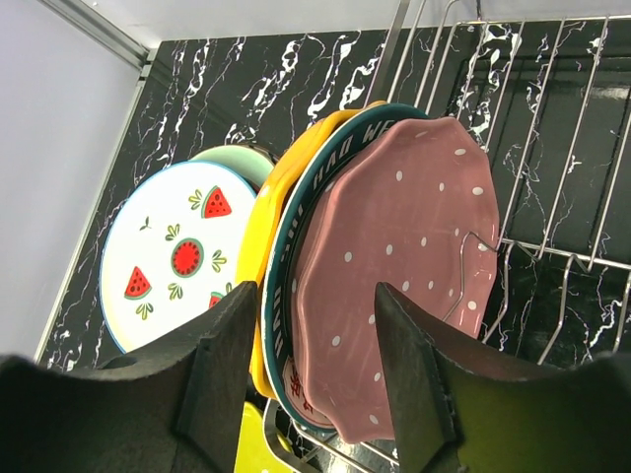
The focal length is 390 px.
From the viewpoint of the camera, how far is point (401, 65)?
15.44 inches

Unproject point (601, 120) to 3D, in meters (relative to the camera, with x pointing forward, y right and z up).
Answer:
(0.304, 0.225, 0.096)

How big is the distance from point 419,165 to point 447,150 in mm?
27

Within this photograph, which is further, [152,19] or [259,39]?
[152,19]

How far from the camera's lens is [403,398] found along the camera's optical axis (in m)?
0.101

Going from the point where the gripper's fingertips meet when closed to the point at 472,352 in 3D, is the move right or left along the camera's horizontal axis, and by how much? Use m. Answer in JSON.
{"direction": "right", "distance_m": 0.033}

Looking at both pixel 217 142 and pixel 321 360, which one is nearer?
pixel 321 360

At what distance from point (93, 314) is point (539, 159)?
57.1 centimetres

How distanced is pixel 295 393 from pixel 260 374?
0.022 meters

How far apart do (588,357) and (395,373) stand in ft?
0.786

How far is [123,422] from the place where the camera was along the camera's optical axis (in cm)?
5.3

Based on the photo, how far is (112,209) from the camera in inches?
22.43

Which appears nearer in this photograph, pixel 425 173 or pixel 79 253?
pixel 425 173

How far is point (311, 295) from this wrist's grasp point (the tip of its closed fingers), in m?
0.027

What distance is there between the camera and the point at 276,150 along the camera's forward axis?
0.451 m

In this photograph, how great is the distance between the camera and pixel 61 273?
60.3cm

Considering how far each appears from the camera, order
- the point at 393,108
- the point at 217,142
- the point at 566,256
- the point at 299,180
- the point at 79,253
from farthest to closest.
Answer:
the point at 79,253 > the point at 217,142 > the point at 566,256 > the point at 393,108 > the point at 299,180

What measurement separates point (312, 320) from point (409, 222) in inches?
3.30

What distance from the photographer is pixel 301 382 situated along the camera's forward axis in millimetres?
188

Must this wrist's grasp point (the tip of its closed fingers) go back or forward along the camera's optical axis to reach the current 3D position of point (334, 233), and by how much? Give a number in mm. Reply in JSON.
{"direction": "forward", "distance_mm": 28}

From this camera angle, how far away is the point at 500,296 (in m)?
0.308

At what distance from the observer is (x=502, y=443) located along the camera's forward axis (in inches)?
2.11

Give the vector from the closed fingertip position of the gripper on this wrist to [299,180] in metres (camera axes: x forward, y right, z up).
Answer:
(0.022, -0.007, 0.046)

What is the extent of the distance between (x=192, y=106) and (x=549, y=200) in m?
0.458

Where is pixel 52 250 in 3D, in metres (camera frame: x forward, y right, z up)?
(0.629, -0.439, -0.017)

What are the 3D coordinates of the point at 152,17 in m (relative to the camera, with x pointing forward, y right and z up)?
(0.551, -0.241, 0.322)

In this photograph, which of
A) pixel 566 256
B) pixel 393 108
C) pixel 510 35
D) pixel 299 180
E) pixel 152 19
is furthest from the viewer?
pixel 152 19
